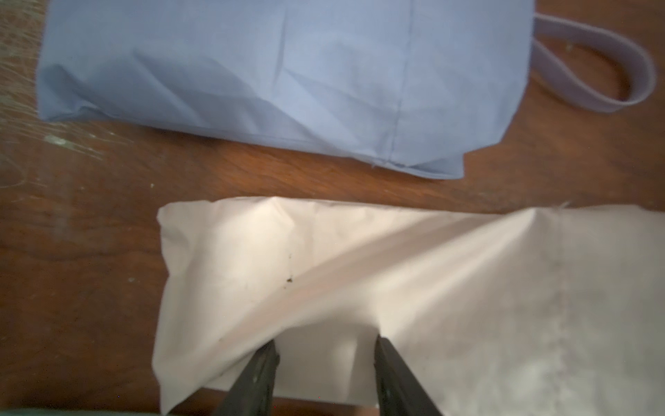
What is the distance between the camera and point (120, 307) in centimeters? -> 11.1
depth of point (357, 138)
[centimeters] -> 8.2
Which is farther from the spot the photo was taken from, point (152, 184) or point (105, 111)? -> point (152, 184)
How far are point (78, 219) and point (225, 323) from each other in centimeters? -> 9.2
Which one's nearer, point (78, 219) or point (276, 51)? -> point (276, 51)
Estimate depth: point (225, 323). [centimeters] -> 9.8
